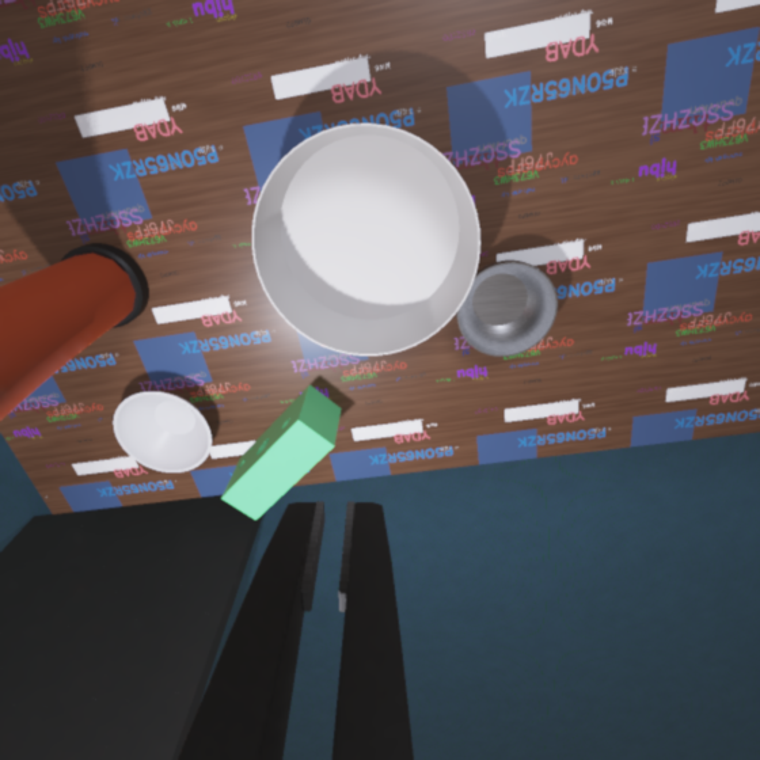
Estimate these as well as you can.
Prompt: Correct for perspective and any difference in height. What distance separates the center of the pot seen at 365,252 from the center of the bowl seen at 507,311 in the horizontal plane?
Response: About 6.2 in

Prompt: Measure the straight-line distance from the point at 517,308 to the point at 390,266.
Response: About 5.8 in

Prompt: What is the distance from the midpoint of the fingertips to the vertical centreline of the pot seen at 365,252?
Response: About 0.9 in

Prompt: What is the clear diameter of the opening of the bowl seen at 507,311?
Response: About 3.9 in

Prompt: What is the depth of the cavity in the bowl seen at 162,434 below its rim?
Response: About 1.4 in

